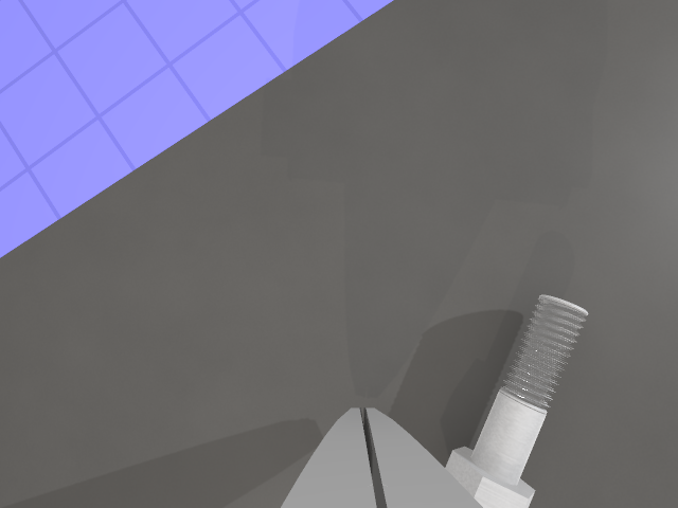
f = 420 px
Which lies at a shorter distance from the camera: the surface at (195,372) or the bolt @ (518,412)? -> bolt @ (518,412)
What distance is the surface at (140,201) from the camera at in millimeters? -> 170
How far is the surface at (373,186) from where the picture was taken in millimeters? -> 162
